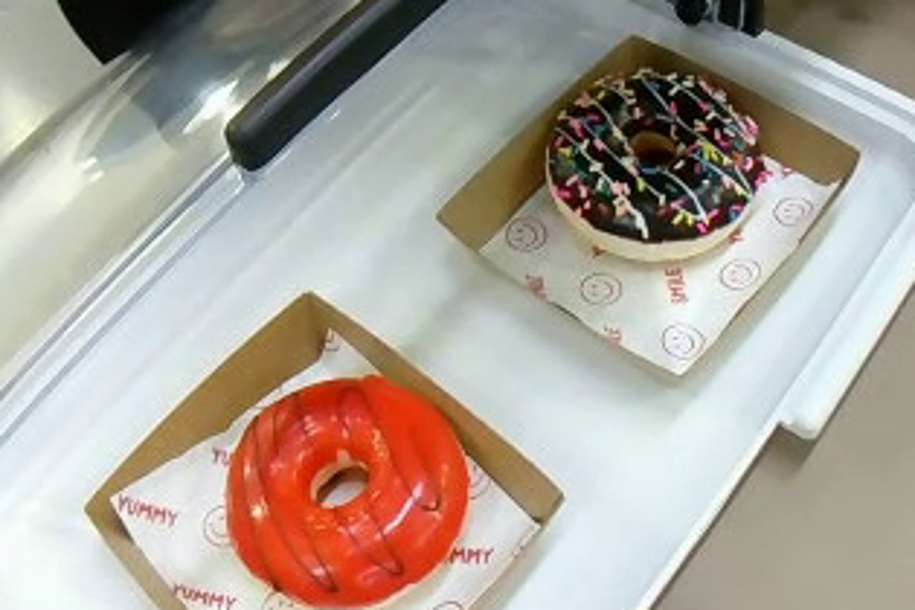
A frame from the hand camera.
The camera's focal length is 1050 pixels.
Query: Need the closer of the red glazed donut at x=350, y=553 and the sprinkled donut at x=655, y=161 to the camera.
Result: red glazed donut
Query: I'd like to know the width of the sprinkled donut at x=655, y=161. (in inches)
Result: 3.6
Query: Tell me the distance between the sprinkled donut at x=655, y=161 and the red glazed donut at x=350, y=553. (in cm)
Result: 20.8
